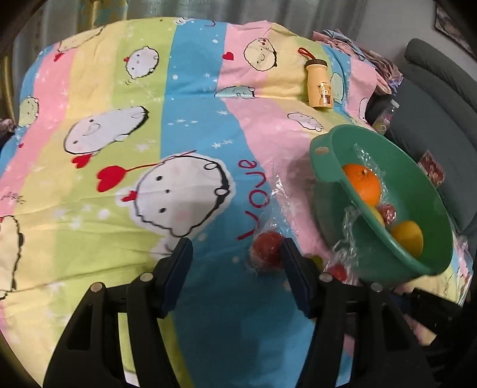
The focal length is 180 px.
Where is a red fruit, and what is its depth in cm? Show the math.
Pixel: (265, 247)
Edges: (266, 267), (269, 230)
Size in the image = √((269 − 266)² + (267 − 230)²) = 37 px
Actual size ≈ 2.6 cm
Depth = focal length × actual size ÷ size in the image = 180 × 2.6 ÷ 37 = 12.6 cm
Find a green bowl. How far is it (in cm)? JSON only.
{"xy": [385, 263], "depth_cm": 9.6}
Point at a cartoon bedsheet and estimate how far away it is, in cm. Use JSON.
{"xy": [156, 131], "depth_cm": 24.0}
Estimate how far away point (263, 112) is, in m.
0.316
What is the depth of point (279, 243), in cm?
11.8
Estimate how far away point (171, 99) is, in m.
0.326
